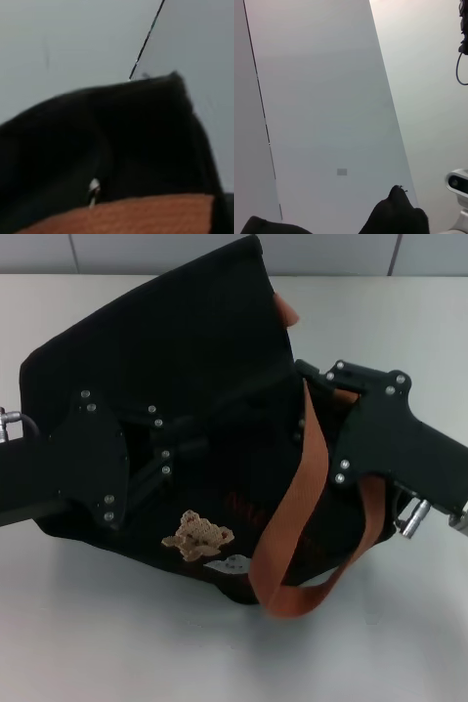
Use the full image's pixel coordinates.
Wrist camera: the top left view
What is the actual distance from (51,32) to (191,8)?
0.253 meters

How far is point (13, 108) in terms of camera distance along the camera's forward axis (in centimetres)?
80.1

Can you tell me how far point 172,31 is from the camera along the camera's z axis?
36.11 inches

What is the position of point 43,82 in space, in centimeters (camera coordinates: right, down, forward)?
(-11.8, -5.6, 82.7)

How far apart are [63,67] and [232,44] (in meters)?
0.268

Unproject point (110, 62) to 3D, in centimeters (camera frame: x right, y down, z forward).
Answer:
(-1.1, -9.5, 90.0)

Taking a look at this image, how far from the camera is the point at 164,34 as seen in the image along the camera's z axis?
3.048 feet

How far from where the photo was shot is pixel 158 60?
0.906 m

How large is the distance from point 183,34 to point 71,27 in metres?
0.192

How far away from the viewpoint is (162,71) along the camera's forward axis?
88.7 centimetres

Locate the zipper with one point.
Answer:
(95,191)

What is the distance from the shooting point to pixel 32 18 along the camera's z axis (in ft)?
2.652

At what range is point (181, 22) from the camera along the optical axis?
910 millimetres

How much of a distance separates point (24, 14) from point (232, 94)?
33.6 centimetres

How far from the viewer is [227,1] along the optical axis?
0.856 metres
